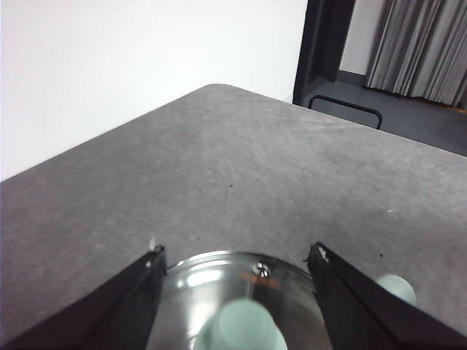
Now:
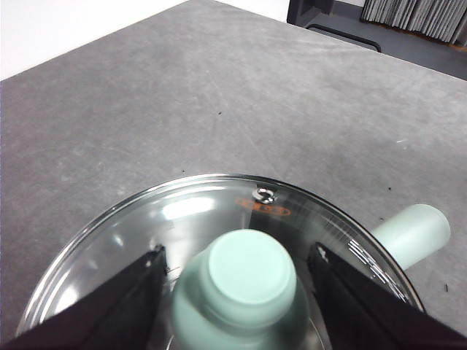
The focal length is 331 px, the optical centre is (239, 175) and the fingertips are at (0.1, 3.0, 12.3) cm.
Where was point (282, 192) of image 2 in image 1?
[277, 265]
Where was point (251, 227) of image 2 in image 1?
[252, 294]
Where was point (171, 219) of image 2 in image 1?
[192, 287]
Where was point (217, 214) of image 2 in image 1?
[226, 283]
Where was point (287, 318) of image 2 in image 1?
out of view
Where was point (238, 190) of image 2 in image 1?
[242, 265]
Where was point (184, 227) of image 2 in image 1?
[199, 294]
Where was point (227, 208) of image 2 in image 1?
[233, 279]
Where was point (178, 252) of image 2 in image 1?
[196, 314]
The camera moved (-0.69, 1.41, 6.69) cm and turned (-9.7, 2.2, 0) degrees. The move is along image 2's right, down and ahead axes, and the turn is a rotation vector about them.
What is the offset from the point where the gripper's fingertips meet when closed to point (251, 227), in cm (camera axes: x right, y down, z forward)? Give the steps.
In image 1: (252, 294)
Lens distortion: small, but the parallax is too slight for a reliable depth
Estimated depth ≈ 18.8 cm
Right of the camera = (x − centre x) × depth ÷ focal length = (251 − 239) × 18.8 ÷ 331 = 0.7 cm
Down from the camera = (y − centre y) × depth ÷ focal length = (227 − 175) × 18.8 ÷ 331 = 3.0 cm
Offset = (right, down, depth) − fingertips = (0.7, 3.0, 18.8) − (0.1, 3.0, 12.3) = (0.6, 0.0, 6.5) cm
Would closing now pinch that exact spot? no
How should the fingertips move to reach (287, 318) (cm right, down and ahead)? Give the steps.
In image 1: out of view, so can't triangulate
Estimated depth ≈ 10.3 cm
Right of the camera = (x − centre x) × depth ÷ focal length = (287 − 239) × 10.3 ÷ 331 = 1.5 cm
Down from the camera = (y − centre y) × depth ÷ focal length = (318 − 175) × 10.3 ÷ 331 = 4.4 cm
Offset = (right, down, depth) − fingertips = (1.5, 4.4, 10.3) − (0.1, 3.0, 12.3) = (1.4, 1.4, -2.0) cm
Would closing now pinch that exact spot? yes
